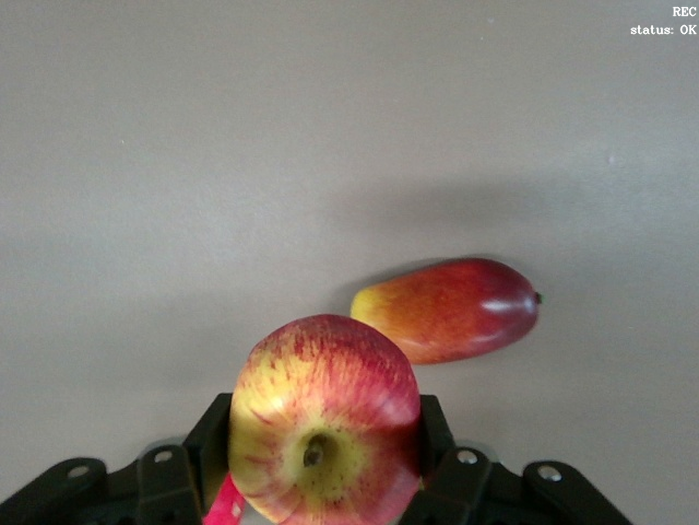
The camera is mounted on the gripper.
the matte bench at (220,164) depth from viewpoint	30.6cm
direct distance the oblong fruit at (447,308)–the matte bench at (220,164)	18.9cm
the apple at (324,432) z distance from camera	13.3cm
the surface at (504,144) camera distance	29.8cm
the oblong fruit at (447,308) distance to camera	25.9cm
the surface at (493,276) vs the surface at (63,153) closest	the surface at (493,276)
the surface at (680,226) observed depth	30.0cm
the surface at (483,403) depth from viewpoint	32.1cm
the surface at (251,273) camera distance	31.5cm
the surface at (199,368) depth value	32.5cm
